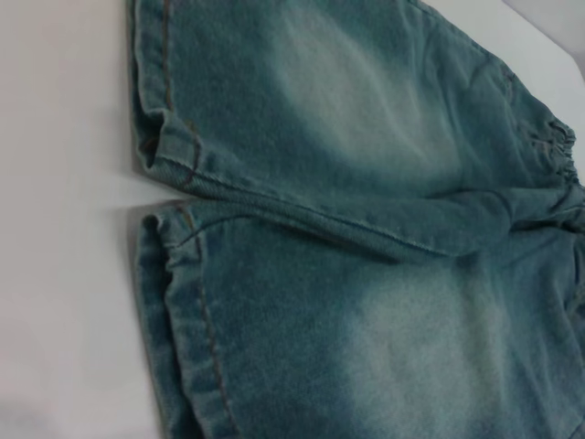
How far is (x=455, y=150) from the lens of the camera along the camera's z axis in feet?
1.366

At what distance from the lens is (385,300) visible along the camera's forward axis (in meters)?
0.299

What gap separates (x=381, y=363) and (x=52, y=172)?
179mm

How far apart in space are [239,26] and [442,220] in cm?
15.6

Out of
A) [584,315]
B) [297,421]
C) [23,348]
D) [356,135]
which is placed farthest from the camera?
[584,315]

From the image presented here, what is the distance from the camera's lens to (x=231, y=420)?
0.205m

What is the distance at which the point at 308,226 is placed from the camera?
24.9 centimetres

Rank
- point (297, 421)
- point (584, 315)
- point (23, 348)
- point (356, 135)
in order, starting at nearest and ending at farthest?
point (23, 348) < point (297, 421) < point (356, 135) < point (584, 315)

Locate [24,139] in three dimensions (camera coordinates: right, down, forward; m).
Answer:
(-0.086, -0.027, 0.185)

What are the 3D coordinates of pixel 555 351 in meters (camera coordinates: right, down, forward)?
(0.208, 0.101, 0.436)

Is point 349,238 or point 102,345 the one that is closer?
point 102,345

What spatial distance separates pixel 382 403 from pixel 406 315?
5.6 cm

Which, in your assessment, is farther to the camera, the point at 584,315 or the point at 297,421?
the point at 584,315

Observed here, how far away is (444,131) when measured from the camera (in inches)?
16.40

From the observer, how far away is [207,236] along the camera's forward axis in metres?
0.218

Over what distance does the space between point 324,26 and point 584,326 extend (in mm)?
348

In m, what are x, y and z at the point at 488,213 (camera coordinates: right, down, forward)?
(0.130, -0.005, 0.361)

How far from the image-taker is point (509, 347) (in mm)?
376

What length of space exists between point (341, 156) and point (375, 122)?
0.170 feet

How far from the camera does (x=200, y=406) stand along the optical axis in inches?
7.79

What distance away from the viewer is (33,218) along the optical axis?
0.589 feet

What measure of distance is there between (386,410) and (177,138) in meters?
0.163

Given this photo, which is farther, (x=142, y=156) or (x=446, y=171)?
(x=446, y=171)
